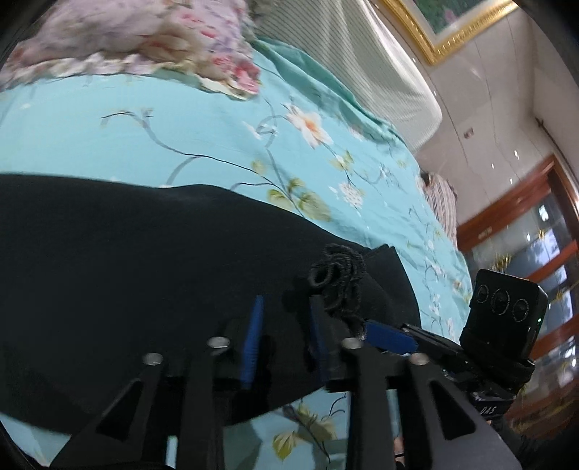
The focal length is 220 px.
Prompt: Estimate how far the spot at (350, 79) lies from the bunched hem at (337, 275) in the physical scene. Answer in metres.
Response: approximately 0.582 m

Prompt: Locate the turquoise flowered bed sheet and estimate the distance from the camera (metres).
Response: (181, 134), 0.188 m

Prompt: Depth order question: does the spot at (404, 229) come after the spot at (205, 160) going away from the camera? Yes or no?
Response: yes

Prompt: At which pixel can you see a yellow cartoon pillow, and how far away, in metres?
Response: I can't tell, because I don't see any yellow cartoon pillow.

